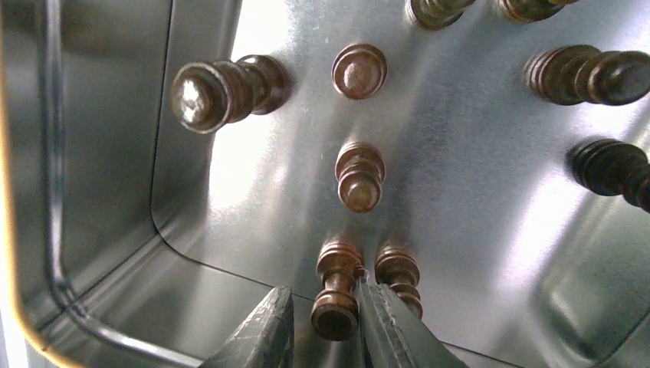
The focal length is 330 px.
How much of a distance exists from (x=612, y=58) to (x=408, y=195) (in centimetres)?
6.0

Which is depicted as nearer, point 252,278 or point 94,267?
point 94,267

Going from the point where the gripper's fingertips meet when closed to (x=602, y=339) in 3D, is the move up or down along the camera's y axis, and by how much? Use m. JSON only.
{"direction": "down", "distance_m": 0.022}

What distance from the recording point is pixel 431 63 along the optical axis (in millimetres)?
95

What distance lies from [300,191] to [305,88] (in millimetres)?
34

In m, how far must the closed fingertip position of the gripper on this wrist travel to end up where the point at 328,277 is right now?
0.012

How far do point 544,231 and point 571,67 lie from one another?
54mm

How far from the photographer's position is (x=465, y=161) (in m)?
0.104

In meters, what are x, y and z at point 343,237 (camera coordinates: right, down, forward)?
(0.006, 0.018, 0.118)

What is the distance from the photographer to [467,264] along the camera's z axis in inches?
4.58

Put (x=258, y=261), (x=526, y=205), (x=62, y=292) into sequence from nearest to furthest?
(x=62, y=292) → (x=526, y=205) → (x=258, y=261)

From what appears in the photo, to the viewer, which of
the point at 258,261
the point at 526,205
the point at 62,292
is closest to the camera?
the point at 62,292

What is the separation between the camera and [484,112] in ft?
0.321

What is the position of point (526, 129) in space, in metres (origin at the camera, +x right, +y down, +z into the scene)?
(0.060, -0.017, 0.098)

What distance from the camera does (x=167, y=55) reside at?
0.102m

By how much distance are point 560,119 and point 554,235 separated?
0.039 m

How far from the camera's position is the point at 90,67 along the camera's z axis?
73 mm

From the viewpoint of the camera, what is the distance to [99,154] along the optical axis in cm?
8.4

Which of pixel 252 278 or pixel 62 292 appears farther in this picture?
pixel 252 278

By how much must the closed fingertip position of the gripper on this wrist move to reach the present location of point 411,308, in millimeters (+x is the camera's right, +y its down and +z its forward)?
(24, 3, 4)

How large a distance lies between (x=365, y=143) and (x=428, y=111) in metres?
0.021

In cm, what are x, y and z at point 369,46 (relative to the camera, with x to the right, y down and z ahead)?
(1.2, -3.9, 9.2)

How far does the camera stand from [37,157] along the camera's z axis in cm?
6.6

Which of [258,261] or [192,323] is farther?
[258,261]

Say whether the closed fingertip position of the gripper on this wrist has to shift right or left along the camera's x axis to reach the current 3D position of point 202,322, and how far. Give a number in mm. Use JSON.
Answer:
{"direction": "left", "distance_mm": 42}

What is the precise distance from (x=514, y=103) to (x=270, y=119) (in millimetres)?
74

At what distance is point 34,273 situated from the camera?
0.074 metres
